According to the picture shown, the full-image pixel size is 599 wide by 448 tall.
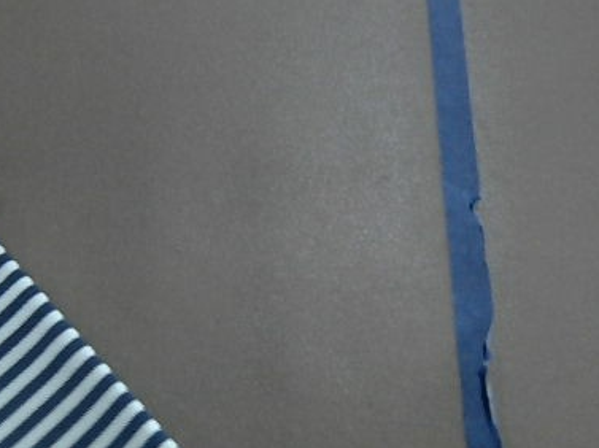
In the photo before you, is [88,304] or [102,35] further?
[102,35]

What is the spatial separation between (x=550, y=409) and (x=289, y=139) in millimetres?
97

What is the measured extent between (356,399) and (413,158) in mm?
70

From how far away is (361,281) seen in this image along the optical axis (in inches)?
7.44

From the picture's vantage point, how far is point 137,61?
21.6 cm

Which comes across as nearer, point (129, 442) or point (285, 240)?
point (129, 442)

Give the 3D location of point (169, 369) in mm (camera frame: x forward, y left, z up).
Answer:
(176, 32, -35)

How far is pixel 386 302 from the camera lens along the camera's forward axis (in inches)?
7.36

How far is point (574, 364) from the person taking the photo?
18.2 cm

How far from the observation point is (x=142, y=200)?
19.6 cm

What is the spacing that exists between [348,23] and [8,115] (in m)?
0.103

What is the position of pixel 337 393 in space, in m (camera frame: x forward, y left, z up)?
(0.176, -0.009, -0.041)

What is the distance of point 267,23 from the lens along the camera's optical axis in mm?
224

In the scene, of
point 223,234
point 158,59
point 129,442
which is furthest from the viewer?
point 158,59

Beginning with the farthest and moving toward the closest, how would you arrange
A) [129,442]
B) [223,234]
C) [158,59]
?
1. [158,59]
2. [223,234]
3. [129,442]

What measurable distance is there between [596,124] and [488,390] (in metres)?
0.085

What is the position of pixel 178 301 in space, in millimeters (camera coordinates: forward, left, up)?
(184, 31, -20)

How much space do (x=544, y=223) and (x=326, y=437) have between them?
0.082 metres

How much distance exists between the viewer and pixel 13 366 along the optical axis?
0.561 feet

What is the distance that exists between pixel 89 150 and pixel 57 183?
1.3 cm

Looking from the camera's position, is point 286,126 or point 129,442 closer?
point 129,442

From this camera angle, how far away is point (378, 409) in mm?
175

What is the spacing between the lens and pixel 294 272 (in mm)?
189
